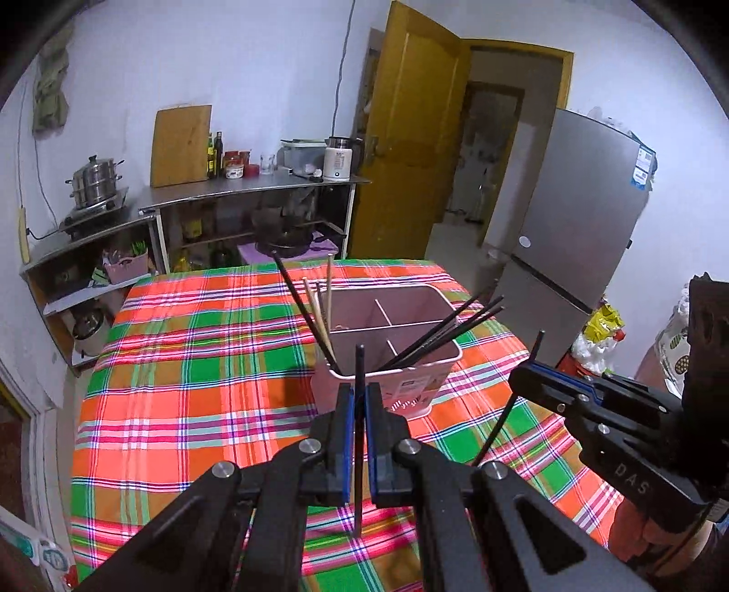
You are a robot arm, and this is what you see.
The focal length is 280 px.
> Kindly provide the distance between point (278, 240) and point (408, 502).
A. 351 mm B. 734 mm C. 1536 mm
C. 1536 mm
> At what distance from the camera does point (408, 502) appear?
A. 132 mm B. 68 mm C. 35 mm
B. 68 mm
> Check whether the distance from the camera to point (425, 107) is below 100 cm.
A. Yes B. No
B. No
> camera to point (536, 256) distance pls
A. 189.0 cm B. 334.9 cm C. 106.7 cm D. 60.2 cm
C. 106.7 cm
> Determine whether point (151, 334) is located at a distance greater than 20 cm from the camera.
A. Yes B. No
A. Yes
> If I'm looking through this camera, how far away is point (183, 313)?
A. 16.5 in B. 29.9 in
A. 16.5 in
